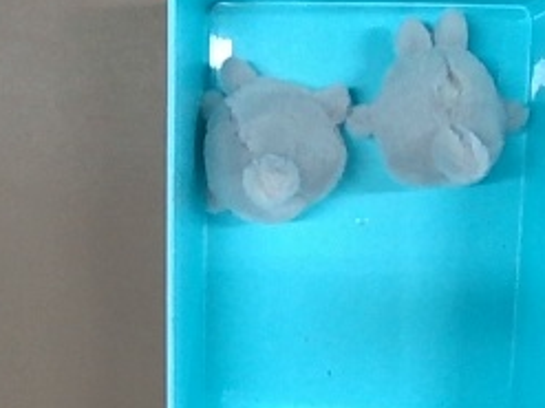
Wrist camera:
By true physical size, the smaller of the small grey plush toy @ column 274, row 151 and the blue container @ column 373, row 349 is the small grey plush toy.
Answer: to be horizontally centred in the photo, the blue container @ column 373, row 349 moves left.
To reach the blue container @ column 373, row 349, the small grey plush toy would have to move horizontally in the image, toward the right.
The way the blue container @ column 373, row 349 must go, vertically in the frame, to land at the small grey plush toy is up.
